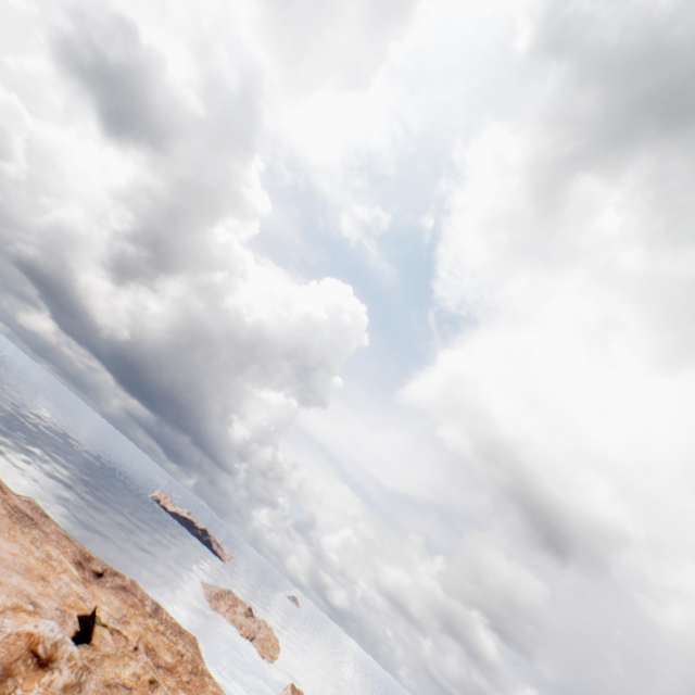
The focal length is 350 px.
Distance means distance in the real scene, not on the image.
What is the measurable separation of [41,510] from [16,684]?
2387cm

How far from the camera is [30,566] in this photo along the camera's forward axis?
82.8ft

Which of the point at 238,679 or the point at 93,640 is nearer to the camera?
the point at 93,640

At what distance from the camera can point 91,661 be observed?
857 inches

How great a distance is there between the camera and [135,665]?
912 inches

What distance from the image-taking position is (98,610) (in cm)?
3300

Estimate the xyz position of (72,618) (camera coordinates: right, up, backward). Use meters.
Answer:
(-19.68, -19.37, -24.84)

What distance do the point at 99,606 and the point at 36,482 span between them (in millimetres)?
55628

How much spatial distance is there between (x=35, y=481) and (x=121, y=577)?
4952 cm

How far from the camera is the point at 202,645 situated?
6656 cm

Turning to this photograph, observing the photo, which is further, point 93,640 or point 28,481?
point 28,481

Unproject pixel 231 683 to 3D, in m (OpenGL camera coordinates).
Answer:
(-20.81, -60.48, -62.53)

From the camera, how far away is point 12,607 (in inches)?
803

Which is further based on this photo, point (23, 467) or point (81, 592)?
point (23, 467)

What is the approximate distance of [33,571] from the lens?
25.0m

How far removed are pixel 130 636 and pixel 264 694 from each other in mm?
53679

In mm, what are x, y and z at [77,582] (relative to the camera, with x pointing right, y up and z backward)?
(-22945, -19990, -29547)

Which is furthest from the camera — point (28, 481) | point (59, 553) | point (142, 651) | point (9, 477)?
point (28, 481)

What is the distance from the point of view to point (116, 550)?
74.3 m

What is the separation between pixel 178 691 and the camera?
112ft

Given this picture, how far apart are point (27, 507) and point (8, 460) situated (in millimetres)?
54291

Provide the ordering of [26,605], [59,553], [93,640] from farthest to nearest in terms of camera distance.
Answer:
[59,553], [93,640], [26,605]

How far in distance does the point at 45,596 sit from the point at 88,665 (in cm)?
742
